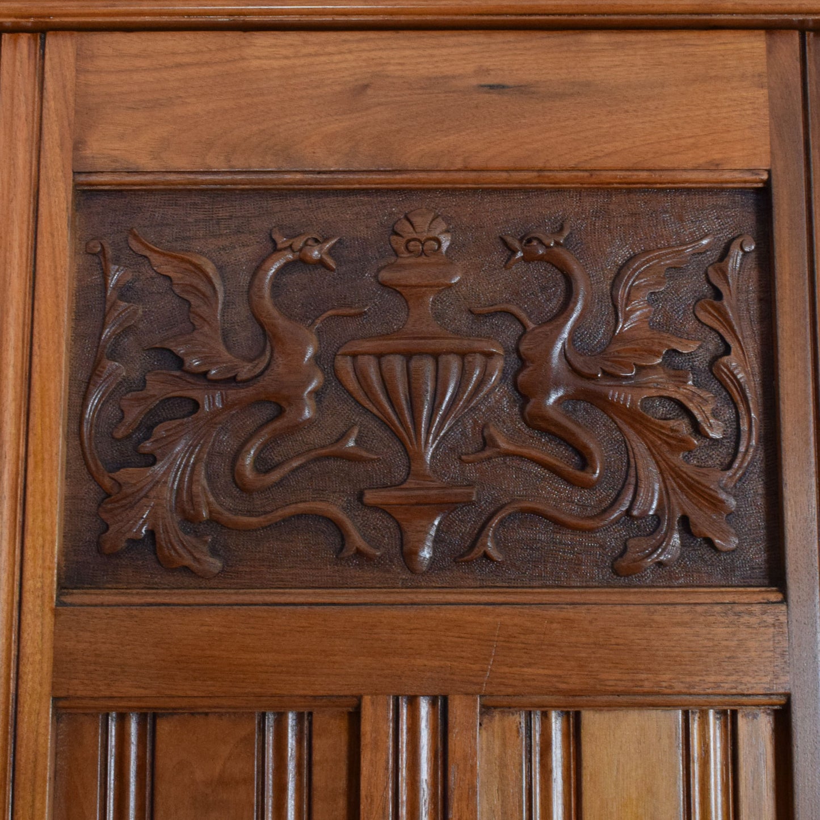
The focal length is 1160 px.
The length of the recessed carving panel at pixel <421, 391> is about 16.2 in.
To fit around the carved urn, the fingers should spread 3.6 in.
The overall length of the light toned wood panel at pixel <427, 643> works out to 16.2 in.
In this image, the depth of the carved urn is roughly 26.8 in.
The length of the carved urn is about 8.4 in.
